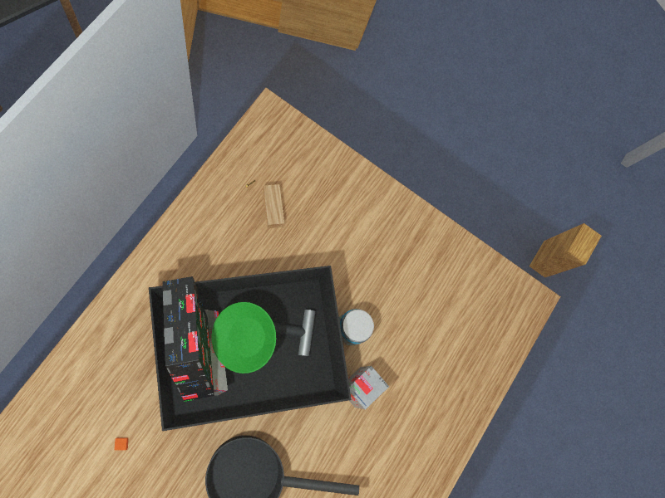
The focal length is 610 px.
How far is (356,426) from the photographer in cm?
147.8

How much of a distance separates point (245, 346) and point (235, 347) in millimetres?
25

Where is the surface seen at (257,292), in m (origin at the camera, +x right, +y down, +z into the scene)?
(-0.186, 0.108, 1.504)

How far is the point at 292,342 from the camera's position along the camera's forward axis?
4.896 feet

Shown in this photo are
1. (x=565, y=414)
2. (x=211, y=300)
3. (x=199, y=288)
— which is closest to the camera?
(x=199, y=288)

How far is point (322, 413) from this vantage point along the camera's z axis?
1.471 m

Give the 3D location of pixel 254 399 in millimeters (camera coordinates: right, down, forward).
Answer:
(-185, 359, 1449)

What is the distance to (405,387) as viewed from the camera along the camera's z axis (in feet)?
4.981

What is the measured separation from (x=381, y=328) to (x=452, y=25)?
66.11 inches

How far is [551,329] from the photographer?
2.440 m

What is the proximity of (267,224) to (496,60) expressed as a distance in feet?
5.332

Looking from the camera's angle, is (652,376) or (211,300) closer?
(211,300)

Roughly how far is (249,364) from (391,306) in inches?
16.16

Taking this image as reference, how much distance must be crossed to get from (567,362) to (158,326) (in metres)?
1.715

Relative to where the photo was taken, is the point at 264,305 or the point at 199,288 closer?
the point at 199,288

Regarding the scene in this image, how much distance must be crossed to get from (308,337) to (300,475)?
1.057 feet

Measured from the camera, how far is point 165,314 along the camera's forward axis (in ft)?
3.961

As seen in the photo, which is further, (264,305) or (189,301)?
(264,305)

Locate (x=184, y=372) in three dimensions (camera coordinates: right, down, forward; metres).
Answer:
(-0.284, 0.238, 1.173)

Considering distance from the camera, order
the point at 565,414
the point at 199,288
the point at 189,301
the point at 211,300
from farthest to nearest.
the point at 565,414 > the point at 211,300 > the point at 199,288 > the point at 189,301

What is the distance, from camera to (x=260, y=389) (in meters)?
1.456

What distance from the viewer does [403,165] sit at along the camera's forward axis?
8.149 feet

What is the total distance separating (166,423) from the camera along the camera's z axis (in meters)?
1.310
